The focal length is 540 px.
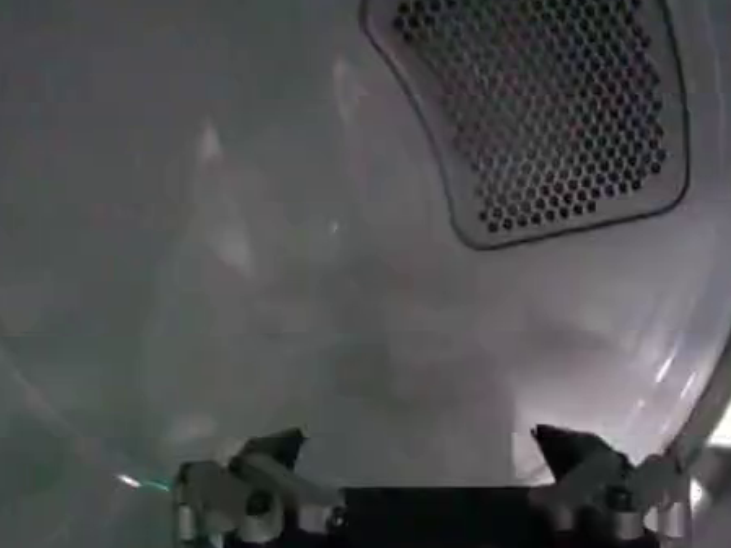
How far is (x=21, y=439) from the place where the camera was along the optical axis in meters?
0.34

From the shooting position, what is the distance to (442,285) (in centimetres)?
36.8

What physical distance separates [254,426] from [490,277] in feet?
0.63

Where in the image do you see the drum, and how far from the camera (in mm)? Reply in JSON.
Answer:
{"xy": [192, 260], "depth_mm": 350}

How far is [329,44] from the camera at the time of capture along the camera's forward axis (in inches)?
12.77

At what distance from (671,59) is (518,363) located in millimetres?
227

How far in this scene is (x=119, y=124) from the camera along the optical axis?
0.32m

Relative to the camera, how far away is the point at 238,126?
0.33m

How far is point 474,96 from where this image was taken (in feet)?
1.11

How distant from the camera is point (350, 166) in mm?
345

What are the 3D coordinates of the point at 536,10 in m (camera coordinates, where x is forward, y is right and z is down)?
(0.330, 0.107, -0.165)

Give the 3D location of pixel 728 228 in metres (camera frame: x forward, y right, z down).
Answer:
(0.363, 0.254, -0.032)

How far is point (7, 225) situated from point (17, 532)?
0.18 meters

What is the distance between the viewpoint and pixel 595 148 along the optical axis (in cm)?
34.8
